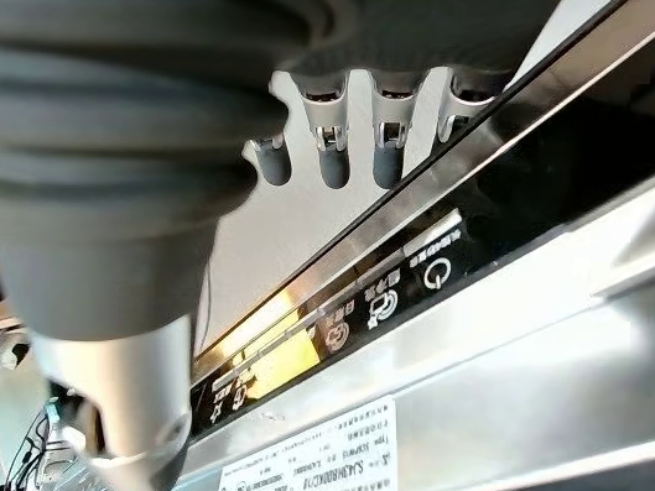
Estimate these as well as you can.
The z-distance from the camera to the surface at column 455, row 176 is 147 mm.
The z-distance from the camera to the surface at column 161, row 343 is 84 mm.
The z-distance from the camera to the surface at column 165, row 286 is 75 mm.
